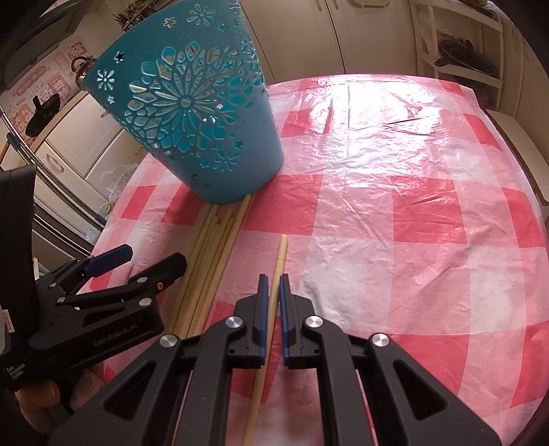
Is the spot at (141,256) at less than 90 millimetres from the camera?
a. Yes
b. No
b
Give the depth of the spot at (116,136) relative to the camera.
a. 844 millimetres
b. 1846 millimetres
a
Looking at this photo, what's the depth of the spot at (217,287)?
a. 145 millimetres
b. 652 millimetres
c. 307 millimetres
a
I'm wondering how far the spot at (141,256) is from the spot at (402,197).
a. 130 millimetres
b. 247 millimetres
b
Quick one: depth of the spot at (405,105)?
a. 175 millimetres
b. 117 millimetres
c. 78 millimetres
a
